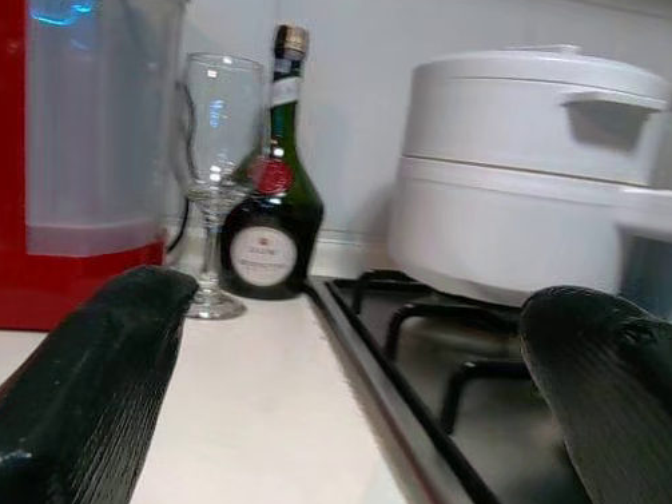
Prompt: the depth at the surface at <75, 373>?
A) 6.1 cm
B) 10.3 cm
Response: A)

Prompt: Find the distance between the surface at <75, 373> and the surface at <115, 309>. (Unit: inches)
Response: 0.5 in

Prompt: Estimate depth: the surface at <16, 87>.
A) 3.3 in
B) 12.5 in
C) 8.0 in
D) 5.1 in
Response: B)

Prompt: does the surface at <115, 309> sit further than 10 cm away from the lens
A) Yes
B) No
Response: B)

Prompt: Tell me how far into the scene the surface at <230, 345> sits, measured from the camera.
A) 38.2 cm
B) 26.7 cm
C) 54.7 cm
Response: A)

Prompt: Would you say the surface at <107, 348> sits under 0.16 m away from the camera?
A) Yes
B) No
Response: A)

